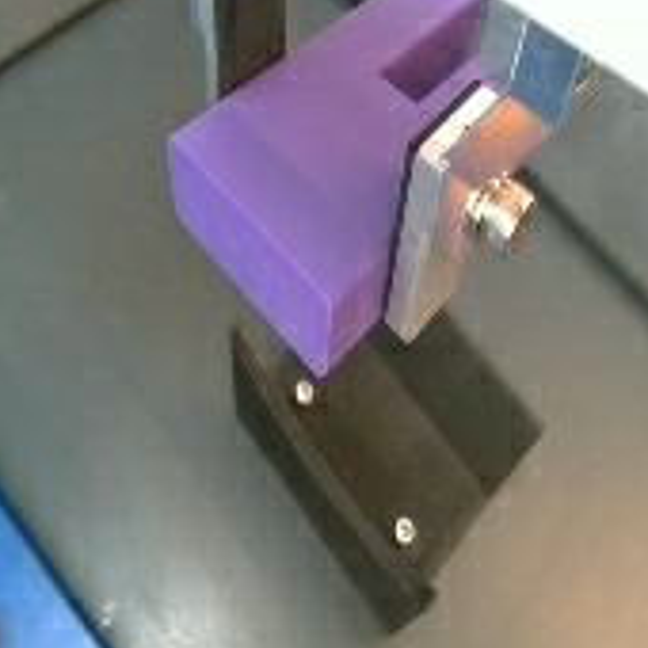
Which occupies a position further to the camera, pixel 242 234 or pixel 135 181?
pixel 135 181

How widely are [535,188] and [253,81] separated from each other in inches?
11.64

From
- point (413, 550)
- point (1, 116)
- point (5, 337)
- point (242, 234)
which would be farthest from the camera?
point (1, 116)

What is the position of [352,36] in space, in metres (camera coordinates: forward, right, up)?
(0.174, 0.008, 0.062)

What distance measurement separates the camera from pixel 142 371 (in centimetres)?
33.4

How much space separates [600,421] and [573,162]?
12.5cm

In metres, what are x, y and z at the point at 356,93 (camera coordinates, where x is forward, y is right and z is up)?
(0.160, 0.008, 0.046)

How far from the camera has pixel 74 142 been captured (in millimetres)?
384

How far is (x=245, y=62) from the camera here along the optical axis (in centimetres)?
15.5

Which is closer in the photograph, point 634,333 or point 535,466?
point 535,466

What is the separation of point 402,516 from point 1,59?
34.5cm

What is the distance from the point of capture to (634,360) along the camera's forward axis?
0.37 m

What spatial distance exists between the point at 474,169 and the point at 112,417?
10.26 inches

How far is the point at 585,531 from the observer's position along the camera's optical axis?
1.078 ft

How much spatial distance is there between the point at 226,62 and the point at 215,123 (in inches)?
0.52

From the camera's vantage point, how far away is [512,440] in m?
0.31

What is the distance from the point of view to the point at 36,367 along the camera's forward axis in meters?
0.33

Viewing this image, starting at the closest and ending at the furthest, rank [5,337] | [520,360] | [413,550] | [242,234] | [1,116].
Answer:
1. [242,234]
2. [413,550]
3. [5,337]
4. [520,360]
5. [1,116]

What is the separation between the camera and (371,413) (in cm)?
33.2

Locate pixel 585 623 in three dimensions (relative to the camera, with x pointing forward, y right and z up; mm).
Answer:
(311, 133, -115)

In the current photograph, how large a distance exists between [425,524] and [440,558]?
1.5 cm

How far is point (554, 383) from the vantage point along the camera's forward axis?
1.175 ft

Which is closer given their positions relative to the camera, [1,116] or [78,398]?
[78,398]
